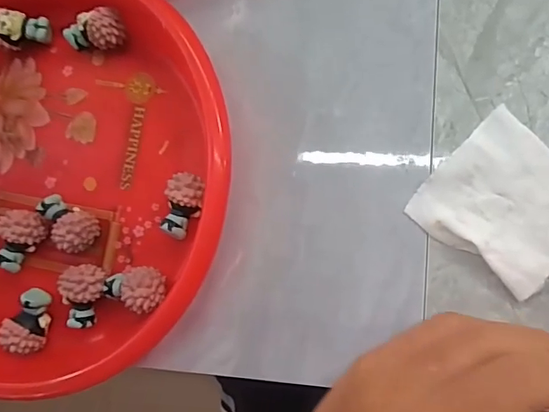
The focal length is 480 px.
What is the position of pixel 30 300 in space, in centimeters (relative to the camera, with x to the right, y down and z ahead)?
(-11.2, 4.4, 23.8)

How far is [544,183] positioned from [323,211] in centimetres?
9.7

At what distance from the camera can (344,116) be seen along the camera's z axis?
223mm

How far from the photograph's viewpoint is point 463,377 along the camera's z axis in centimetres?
14.2

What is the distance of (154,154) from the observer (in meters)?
0.243

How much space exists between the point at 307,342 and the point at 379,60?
0.135 m

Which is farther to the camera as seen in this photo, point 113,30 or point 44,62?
point 44,62

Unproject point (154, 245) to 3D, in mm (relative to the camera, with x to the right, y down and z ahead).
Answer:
(-56, 19, 236)

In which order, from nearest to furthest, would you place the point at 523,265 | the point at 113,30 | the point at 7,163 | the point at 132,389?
the point at 523,265
the point at 113,30
the point at 7,163
the point at 132,389

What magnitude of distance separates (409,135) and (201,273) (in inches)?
4.32

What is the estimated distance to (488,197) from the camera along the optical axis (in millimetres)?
199

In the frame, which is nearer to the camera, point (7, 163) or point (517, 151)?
point (517, 151)

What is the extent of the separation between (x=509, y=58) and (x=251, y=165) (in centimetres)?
12.6

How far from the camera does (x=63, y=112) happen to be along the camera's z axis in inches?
10.16

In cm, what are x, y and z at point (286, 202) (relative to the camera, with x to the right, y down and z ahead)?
(0.6, -0.2, 22.4)

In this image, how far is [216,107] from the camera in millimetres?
209

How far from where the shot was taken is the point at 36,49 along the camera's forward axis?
26.4 cm

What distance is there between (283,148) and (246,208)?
3.3 centimetres

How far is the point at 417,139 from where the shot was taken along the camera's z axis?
213mm

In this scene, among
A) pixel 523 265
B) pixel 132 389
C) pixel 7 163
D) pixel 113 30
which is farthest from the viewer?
pixel 132 389

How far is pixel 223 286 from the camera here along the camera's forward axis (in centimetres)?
23.0

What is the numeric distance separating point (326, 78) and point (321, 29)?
0.024 metres

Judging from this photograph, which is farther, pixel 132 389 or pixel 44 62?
pixel 132 389
